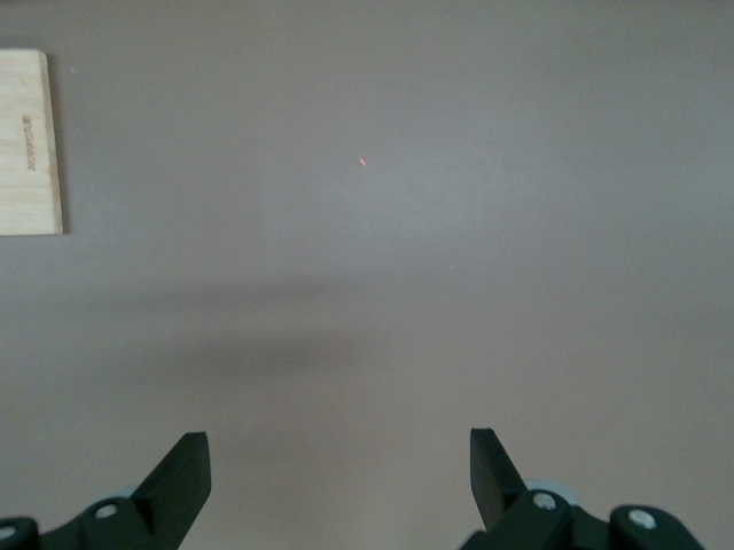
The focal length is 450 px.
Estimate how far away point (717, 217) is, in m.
0.639
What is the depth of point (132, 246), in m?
0.617
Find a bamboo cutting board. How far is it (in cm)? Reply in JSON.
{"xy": [29, 172], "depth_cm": 58.9}
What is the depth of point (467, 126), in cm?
61.5
